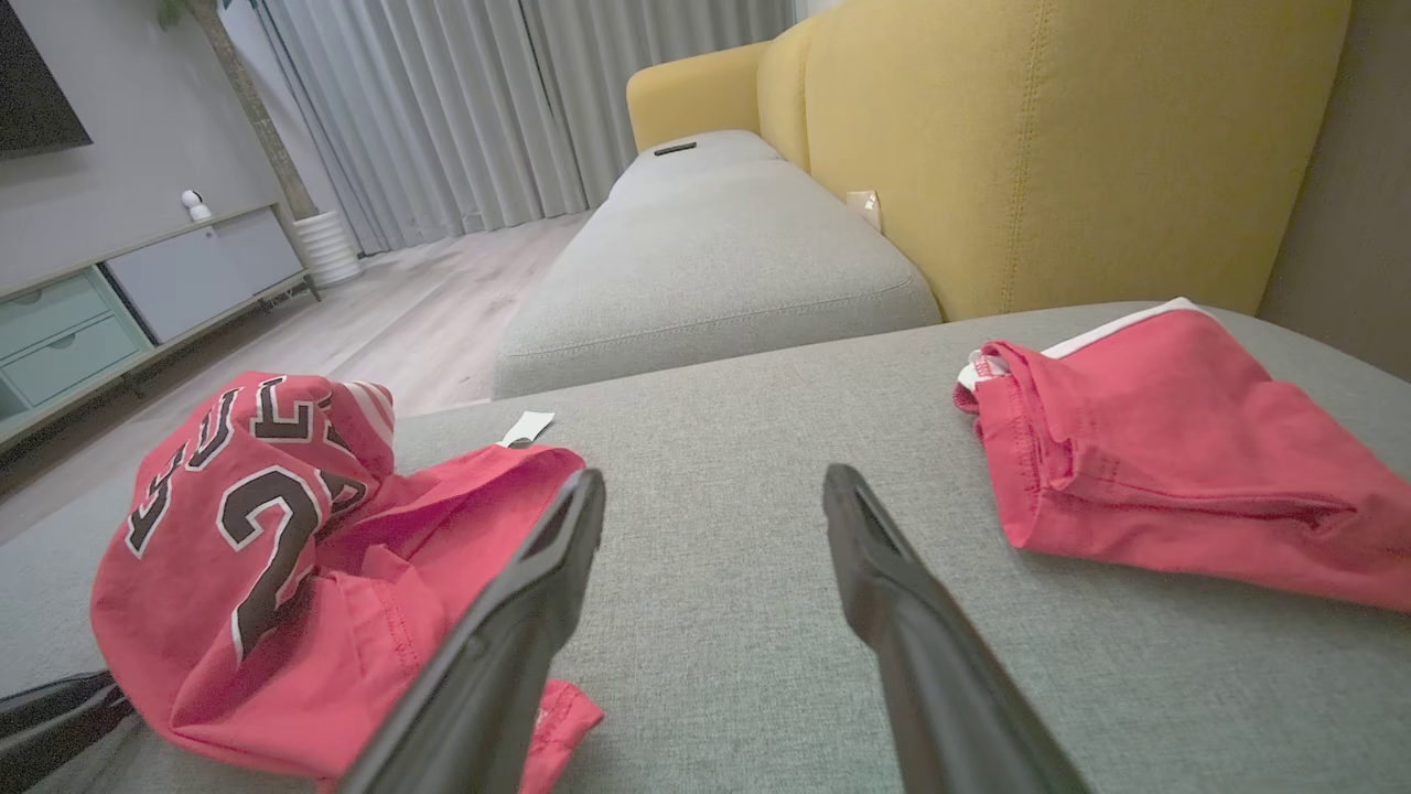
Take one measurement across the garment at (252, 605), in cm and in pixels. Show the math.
Physical span ≈ 16.8 cm
Opposite edges: (156, 729), (393, 424)
Span in the image = sqrt((393 - 156)^2 + (729 - 424)^2) = 386 px
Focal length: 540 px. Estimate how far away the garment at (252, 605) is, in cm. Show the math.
Depth = focal length * physical span / span in the image = 540 * 16.8 / 386 = 23.5 cm
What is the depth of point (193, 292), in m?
2.043
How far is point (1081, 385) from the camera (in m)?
0.228
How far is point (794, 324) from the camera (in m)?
0.619
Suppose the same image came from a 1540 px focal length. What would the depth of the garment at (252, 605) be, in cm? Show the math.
Depth = focal length * physical span / span in the image = 1540 * 16.8 / 386 = 67.0 cm
